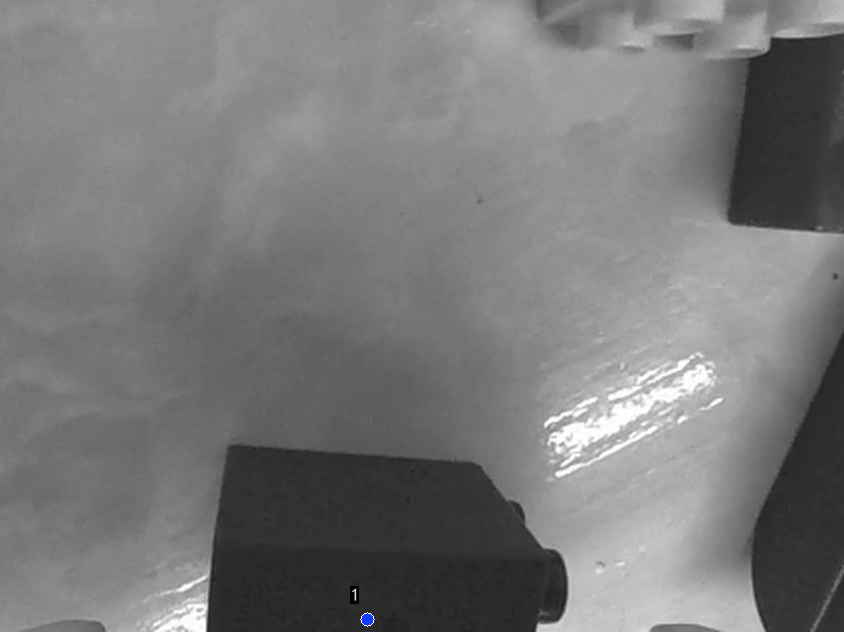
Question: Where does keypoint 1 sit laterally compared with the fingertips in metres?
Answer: 0.001 meters left.

